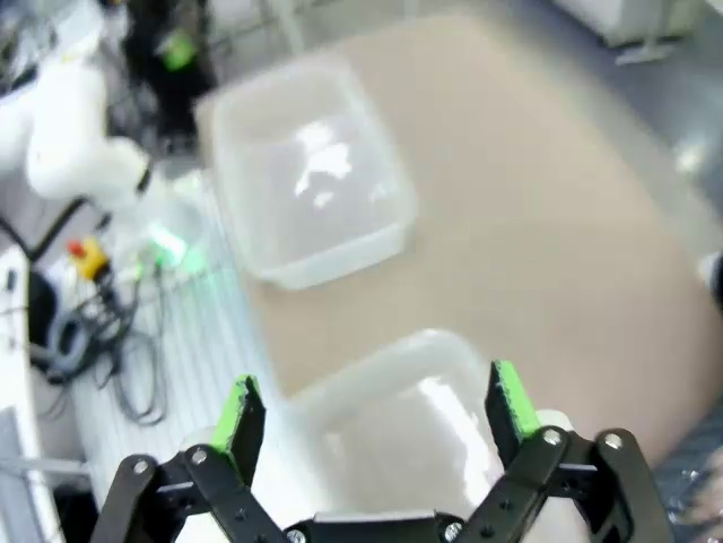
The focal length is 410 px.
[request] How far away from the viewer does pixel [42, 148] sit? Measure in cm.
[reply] 46.0
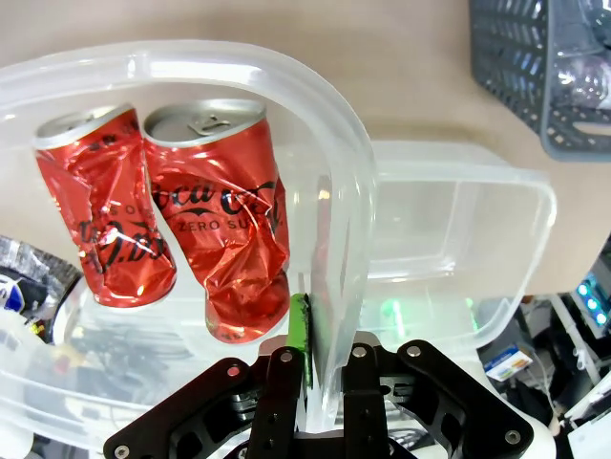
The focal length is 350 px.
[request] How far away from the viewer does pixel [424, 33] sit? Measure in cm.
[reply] 24.4
